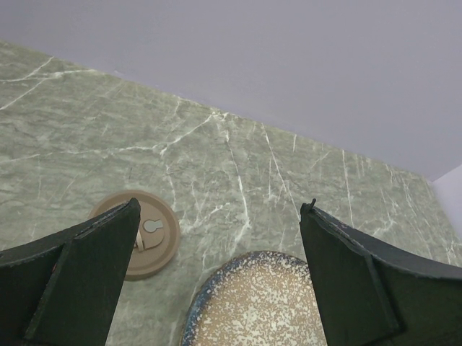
Q1. Should the round tan lid at pixel (157, 238) go left or right if it is to be horizontally centred in this photo?
A1. Right.

Q2. The gripper should line up with the speckled plate at pixel (257, 300); which way should it move sideways?
A2. Right.

Q3. When the speckled plate at pixel (257, 300) is moved to the round tan lid at pixel (157, 238), is the motion up or down in the image?
A3. Up.

